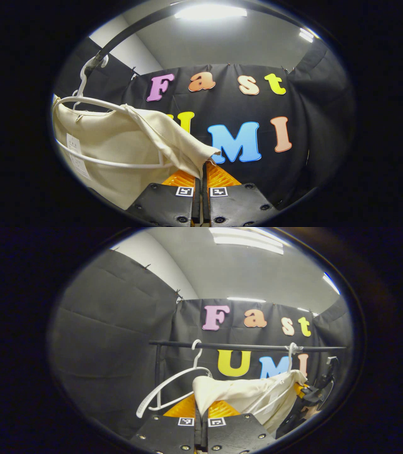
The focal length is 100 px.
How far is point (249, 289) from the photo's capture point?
2204mm

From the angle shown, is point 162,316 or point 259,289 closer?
point 162,316

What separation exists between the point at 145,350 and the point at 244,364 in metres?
0.871

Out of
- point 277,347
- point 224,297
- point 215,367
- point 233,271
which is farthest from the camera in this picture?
point 224,297

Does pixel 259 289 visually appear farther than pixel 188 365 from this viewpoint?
Yes

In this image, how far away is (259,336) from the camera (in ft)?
2.864

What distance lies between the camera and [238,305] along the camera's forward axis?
1078mm

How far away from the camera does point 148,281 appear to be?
827 mm

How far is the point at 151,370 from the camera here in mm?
810

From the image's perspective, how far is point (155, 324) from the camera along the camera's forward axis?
93.4 centimetres

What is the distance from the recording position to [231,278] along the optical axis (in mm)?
2009

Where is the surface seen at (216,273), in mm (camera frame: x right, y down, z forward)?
(384, -1968, 1940)

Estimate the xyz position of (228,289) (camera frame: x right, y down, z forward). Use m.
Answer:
(0.772, -1.736, 2.477)

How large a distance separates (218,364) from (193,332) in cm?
48.0

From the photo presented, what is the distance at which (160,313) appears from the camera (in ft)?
3.366

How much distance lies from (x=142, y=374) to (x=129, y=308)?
643 mm

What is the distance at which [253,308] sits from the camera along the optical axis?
1001 mm

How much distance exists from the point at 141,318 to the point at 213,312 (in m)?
0.798

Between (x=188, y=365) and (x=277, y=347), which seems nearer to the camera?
(x=277, y=347)

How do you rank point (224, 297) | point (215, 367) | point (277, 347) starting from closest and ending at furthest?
point (277, 347) < point (215, 367) < point (224, 297)

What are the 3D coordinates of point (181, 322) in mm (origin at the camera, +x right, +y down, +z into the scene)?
(-237, -274, 1197)

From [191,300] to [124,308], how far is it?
3.079ft

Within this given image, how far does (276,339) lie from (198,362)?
82.6 cm
